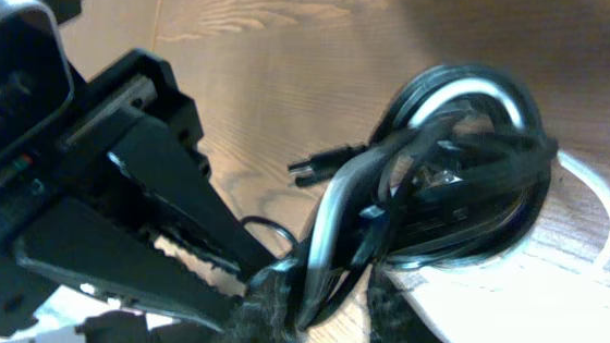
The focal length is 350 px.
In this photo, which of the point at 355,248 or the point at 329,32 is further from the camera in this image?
the point at 329,32

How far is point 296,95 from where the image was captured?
38.8cm

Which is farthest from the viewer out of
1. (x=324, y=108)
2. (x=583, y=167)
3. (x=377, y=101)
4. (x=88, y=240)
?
(x=324, y=108)

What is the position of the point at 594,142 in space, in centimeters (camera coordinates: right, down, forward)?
(15.2, -1.5, 17.8)

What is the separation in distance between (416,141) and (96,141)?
3.95 inches

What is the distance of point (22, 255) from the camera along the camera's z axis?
0.308 ft

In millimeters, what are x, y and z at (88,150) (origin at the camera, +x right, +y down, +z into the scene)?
(-66, -6, 110)

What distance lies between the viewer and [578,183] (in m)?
0.182

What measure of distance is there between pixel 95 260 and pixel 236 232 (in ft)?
0.129

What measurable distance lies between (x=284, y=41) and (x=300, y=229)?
0.716ft

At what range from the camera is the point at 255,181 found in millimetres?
442

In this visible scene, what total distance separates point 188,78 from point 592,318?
0.646m

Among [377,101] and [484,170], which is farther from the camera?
[377,101]

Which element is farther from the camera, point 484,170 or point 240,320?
point 484,170

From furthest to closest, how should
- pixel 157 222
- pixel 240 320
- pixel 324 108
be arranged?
pixel 324 108 → pixel 157 222 → pixel 240 320

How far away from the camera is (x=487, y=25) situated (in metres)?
0.228

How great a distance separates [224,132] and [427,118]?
1.419ft

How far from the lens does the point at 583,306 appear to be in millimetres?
177

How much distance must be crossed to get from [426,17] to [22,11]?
0.863 ft

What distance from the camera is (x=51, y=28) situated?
0.072 meters

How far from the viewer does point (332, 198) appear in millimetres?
97

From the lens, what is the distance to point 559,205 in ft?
0.618

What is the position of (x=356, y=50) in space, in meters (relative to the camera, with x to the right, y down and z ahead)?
(0.047, -0.110, 0.321)
